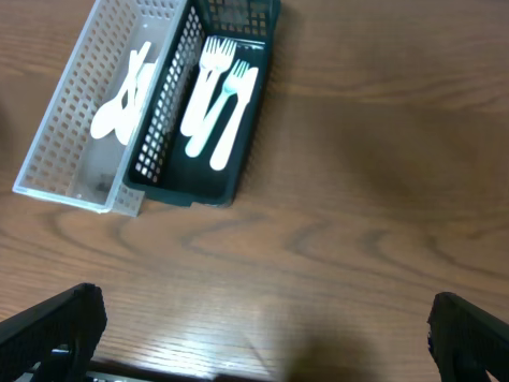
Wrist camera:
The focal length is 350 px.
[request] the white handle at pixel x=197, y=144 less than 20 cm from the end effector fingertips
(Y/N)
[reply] N
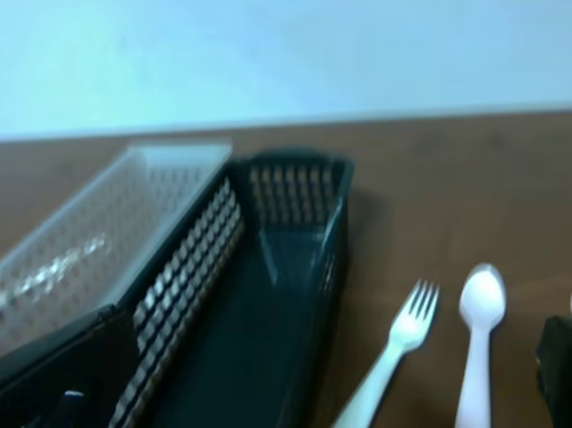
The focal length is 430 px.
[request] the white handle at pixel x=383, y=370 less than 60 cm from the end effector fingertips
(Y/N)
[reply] Y
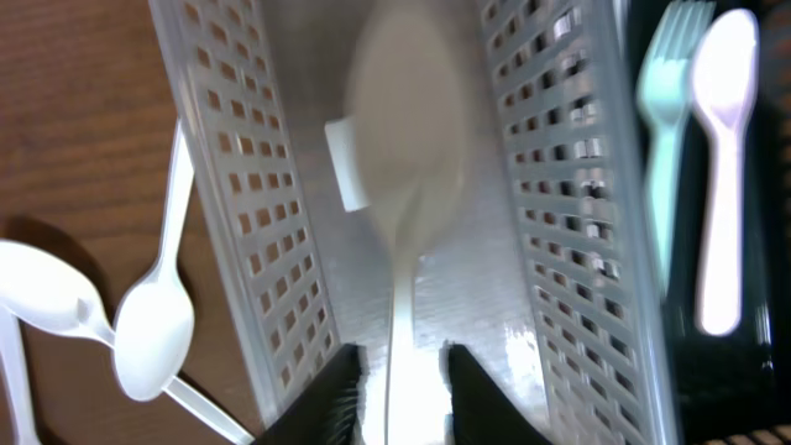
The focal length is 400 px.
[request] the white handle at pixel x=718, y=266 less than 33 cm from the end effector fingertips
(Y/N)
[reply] Y
